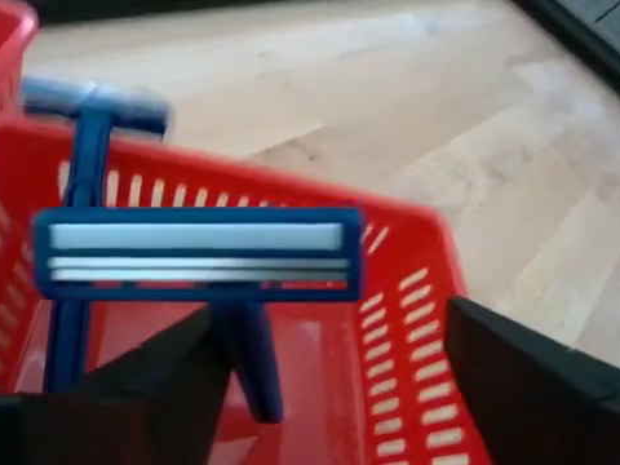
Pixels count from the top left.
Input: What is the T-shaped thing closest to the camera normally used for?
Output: shaving hair
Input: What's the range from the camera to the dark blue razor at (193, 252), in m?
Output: Approximately 0.075 m
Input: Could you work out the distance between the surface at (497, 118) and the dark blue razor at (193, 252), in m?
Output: Approximately 0.336 m
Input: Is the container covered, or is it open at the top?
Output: It is open at the top.
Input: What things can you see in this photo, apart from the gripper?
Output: two blue razors, a red slotted basket, a wooden surface
